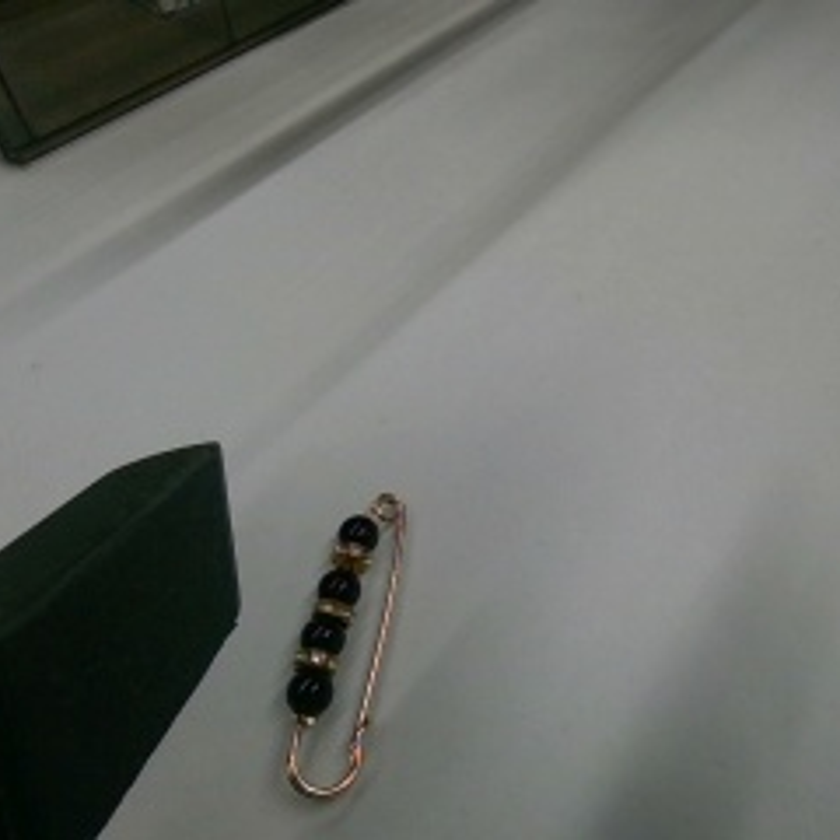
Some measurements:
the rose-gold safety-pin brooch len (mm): 50
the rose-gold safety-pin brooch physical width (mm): 14
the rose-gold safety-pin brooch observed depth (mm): 129
